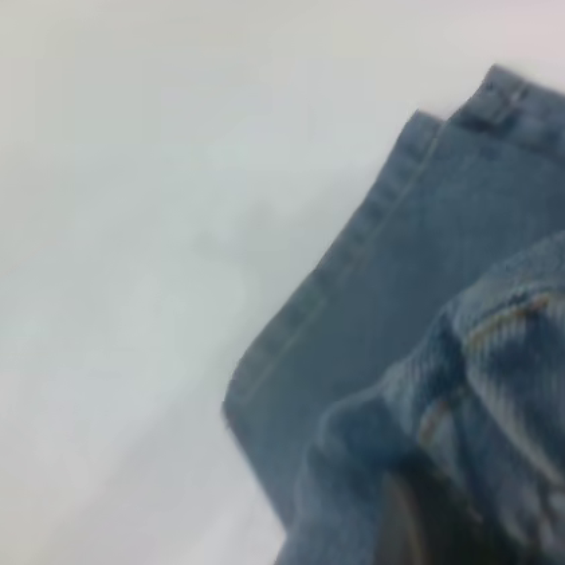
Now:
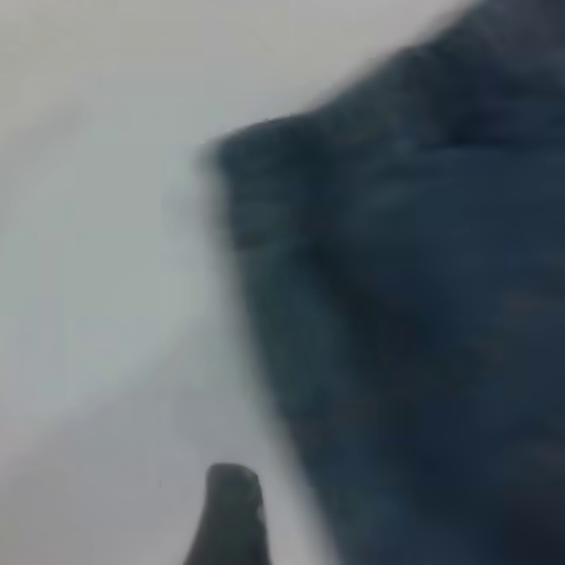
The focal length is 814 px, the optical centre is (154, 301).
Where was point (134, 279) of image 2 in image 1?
[116, 371]
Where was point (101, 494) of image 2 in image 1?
[105, 539]
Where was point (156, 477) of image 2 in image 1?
[143, 515]
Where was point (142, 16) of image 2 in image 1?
[106, 183]
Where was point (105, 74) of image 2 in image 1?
[84, 227]
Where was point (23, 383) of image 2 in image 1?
[41, 467]
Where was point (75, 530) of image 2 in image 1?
out of view
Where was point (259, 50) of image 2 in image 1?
[187, 193]
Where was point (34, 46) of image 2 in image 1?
[32, 216]
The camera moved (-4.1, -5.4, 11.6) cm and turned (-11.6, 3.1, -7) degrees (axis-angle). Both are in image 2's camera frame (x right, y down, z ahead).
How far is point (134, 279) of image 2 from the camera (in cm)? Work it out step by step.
In image 1: (116, 371)
Lens distortion: small
Without the rotation = (116, 371) rotated by (11.6, -3.1, 7) degrees = (73, 198)
Shift in y = 198 - 279 = -81 px
Pixels from centre = 198 - 301 = -103 px
Depth = (focal length * move down - pixels from centre * move ahead) / shift = (814 * (-5.4) - (-103) * 11.6) / (-81) = (-4395.6 - (-1194.8)) / (-81) = -3200.8 / (-81) = 39.5 cm
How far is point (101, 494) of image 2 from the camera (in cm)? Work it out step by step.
In image 1: (105, 539)
Lens distortion: small
Without the rotation = (105, 539) rotated by (11.6, -3.1, 7) degrees = (45, 359)
Shift in y = 359 - 494 = -135 px
Pixels from centre = 359 - 301 = 58 px
Depth = (focal length * move down - pixels from centre * move ahead) / shift = (814 * (-5.4) - 58 * 11.6) / (-135) = (-4395.6 - 672.8) / (-135) = -5068.4 / (-135) = 37.5 cm
